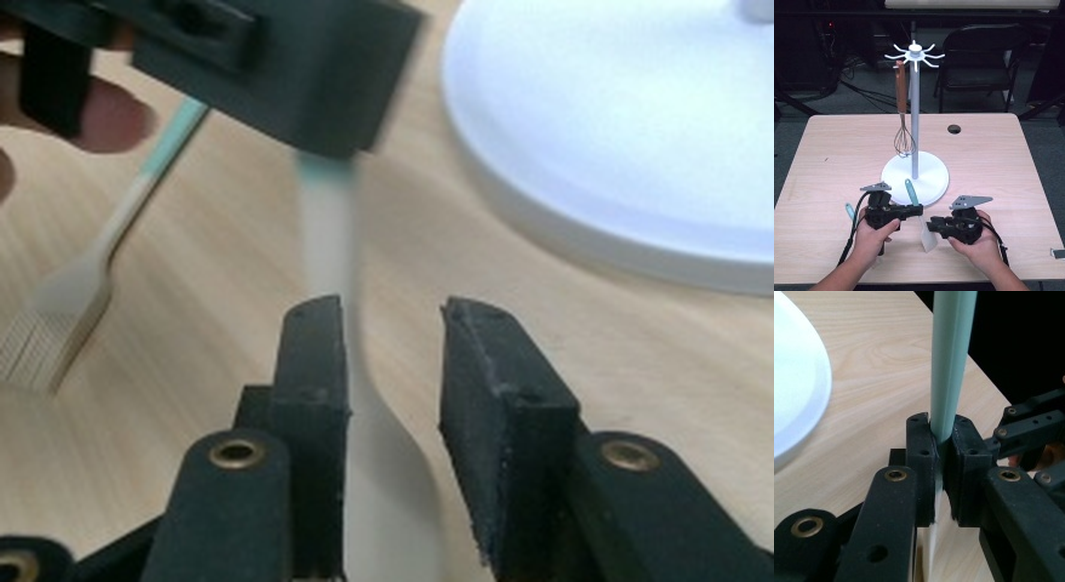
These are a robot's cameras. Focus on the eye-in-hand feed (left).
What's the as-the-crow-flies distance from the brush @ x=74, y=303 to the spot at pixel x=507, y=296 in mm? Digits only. 150
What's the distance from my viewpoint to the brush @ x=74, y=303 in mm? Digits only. 224
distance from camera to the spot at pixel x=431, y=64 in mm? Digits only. 262
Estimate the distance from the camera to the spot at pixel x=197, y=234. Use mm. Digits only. 240
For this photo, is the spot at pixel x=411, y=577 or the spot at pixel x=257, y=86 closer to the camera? spot at pixel x=257, y=86
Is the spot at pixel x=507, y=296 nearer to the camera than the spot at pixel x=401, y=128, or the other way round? spot at pixel x=507, y=296
